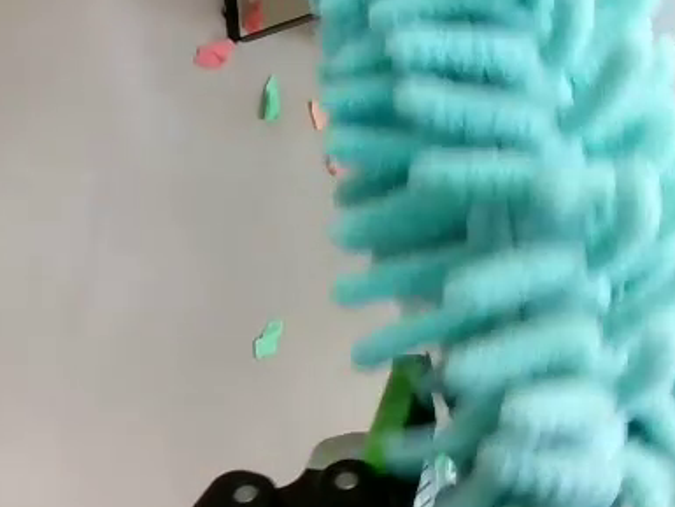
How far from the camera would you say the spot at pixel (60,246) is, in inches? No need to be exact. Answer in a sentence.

The spot at pixel (60,246) appears at a camera distance of 14 in.

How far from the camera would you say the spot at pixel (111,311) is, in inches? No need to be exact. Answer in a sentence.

The spot at pixel (111,311) appears at a camera distance of 15 in.

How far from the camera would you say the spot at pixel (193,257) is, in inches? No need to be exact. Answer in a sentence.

The spot at pixel (193,257) appears at a camera distance of 18 in.

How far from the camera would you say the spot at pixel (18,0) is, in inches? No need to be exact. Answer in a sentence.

The spot at pixel (18,0) appears at a camera distance of 13 in.

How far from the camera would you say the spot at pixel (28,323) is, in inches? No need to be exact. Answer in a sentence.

The spot at pixel (28,323) appears at a camera distance of 13 in.

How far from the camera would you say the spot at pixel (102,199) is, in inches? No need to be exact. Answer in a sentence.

The spot at pixel (102,199) appears at a camera distance of 15 in.

